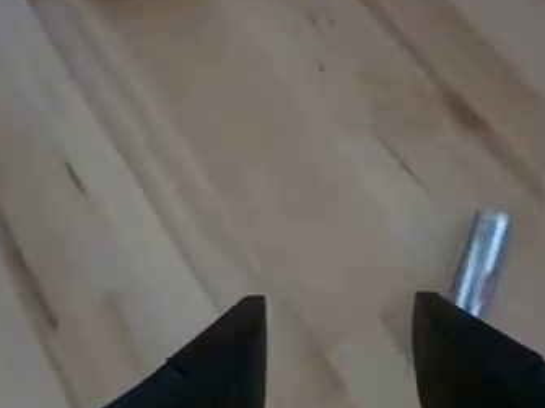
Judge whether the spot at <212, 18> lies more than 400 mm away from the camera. Nope.
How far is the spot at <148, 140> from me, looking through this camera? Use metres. Around 0.218 m.
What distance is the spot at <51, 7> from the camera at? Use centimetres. I'd estimate 24.7 cm.
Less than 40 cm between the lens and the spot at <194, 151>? Yep.
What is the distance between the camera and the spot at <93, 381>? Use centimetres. Close to 20.3 cm.
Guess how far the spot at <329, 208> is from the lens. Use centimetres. About 19.2 cm.
